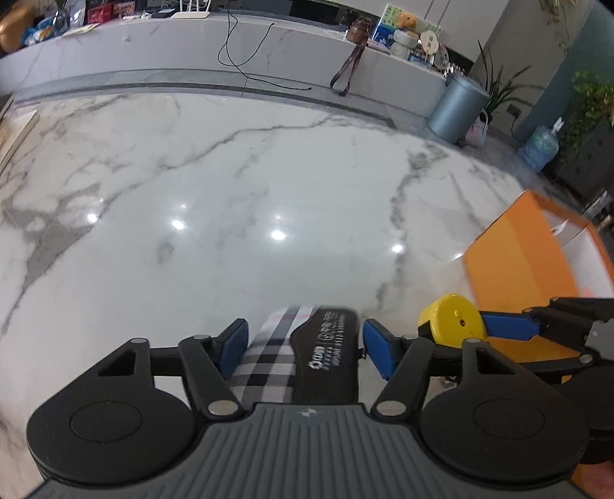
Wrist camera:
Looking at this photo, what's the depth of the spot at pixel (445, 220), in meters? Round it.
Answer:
0.33 meters.
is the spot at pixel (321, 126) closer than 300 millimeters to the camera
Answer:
No.
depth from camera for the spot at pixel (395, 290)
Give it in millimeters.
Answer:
249 millimeters.
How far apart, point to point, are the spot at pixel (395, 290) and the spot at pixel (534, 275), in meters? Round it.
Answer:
0.13 meters.
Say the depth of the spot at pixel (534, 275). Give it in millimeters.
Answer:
194 millimeters.
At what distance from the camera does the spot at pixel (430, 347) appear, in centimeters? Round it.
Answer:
9 centimeters.
